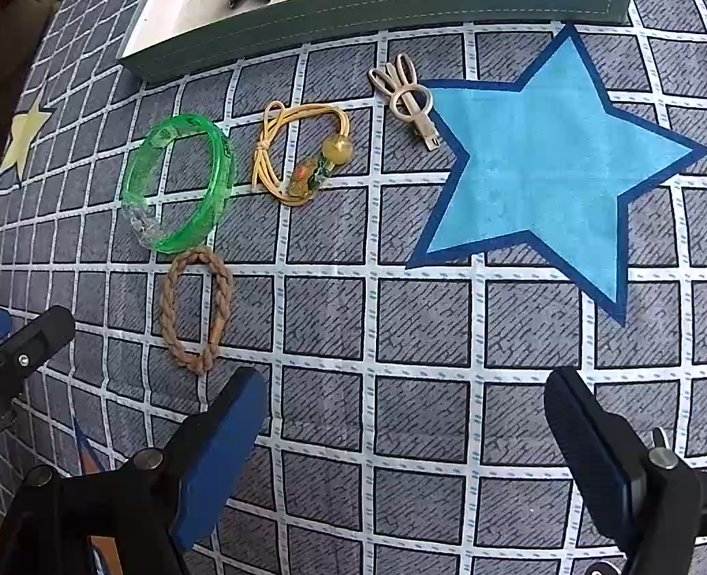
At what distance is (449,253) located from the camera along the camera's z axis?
161mm

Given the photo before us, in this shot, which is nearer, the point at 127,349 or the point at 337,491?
the point at 337,491

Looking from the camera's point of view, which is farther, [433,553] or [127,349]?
[127,349]

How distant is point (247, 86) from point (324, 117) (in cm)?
5.5

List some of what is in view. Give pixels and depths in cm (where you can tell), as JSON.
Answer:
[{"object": "beige hair clip", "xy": [407, 100], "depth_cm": 17.0}, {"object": "blue star", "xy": [538, 165], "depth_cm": 15.1}, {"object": "yellow cord bracelet", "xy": [298, 161]}, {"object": "green bangle", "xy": [178, 181]}, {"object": "brown braided bracelet", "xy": [194, 309]}, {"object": "green tray", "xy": [387, 1], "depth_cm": 15.8}]

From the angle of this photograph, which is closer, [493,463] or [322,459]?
[493,463]

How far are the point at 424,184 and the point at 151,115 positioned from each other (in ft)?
0.612

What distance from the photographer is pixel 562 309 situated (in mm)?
144

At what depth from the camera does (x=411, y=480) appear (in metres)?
0.157

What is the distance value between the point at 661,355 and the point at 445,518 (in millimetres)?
109

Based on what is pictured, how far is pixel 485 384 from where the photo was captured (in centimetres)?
15.2

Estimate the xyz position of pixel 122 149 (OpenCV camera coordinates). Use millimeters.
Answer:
(-158, -88, 240)

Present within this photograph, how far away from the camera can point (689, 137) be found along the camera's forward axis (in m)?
0.127

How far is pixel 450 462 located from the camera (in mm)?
153

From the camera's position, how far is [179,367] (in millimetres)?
201

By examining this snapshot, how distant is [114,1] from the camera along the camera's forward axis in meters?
0.291

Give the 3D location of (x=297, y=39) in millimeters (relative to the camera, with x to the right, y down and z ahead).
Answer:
(-33, -130, 194)

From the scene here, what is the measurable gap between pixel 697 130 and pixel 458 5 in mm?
123
